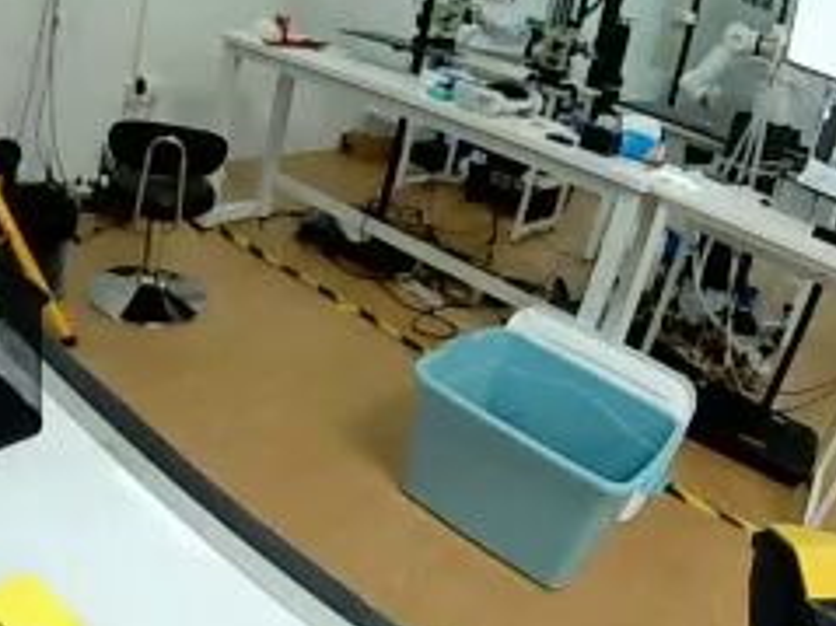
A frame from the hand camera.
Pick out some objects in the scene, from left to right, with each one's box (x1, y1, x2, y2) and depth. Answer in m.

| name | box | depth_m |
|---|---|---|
| black chair | [87, 119, 227, 325] | 1.879 |
| white desk | [210, 31, 654, 339] | 1.681 |
| blue plastic bin | [402, 329, 682, 588] | 1.303 |

